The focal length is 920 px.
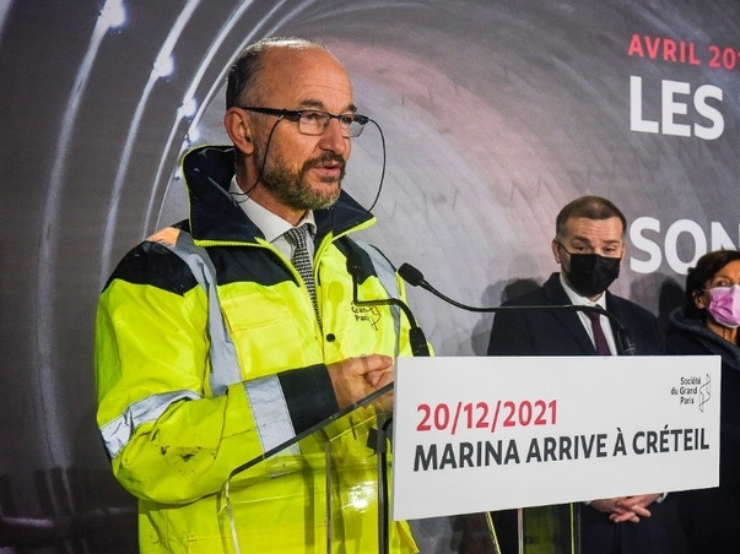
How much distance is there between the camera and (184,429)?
140cm

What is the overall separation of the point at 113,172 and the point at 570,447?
1591 millimetres

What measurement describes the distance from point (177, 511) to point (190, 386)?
0.68ft

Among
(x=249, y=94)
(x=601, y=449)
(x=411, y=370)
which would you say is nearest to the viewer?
(x=411, y=370)

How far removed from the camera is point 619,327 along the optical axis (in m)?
1.52

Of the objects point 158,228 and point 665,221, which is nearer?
point 158,228

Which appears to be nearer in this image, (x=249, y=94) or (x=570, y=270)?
(x=249, y=94)

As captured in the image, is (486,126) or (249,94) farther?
(486,126)

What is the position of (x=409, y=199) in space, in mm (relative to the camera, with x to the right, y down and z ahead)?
(119, -236, 2775)

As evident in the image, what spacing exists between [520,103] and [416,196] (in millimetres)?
501

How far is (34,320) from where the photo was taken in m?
2.33

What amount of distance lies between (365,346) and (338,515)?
0.59m

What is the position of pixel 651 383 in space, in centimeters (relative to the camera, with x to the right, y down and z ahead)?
(42, 16, 138)

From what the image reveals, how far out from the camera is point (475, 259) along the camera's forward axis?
286cm

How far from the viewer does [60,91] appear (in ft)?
7.76

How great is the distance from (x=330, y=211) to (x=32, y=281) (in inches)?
35.5

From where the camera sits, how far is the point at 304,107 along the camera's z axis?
1.83 meters

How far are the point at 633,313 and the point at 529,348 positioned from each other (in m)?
0.48

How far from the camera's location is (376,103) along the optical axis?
2728mm

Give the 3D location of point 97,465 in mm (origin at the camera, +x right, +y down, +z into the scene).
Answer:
(-710, 491, 2392)

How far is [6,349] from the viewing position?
2296 millimetres

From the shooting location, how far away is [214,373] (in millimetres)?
1629

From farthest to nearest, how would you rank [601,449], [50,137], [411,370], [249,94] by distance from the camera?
[50,137] > [249,94] > [601,449] > [411,370]
